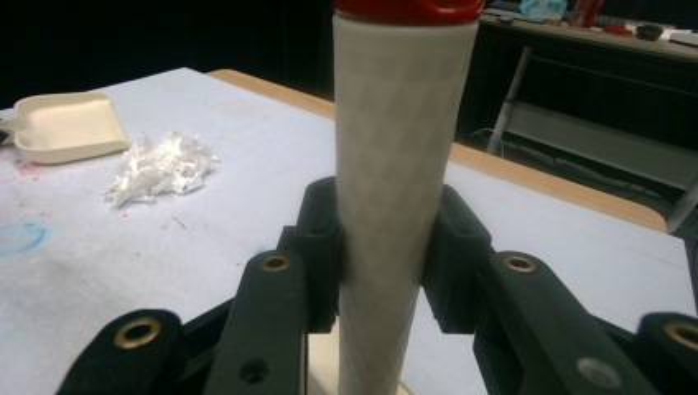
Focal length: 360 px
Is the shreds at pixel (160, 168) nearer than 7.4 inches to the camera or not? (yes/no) no
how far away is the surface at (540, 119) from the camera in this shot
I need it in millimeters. 1568 millimeters
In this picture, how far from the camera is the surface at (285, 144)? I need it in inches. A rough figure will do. 19 inches
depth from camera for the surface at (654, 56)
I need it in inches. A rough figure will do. 34 inches
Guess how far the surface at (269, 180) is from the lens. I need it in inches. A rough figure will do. 16 inches
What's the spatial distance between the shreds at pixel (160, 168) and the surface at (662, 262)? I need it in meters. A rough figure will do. 0.52 meters
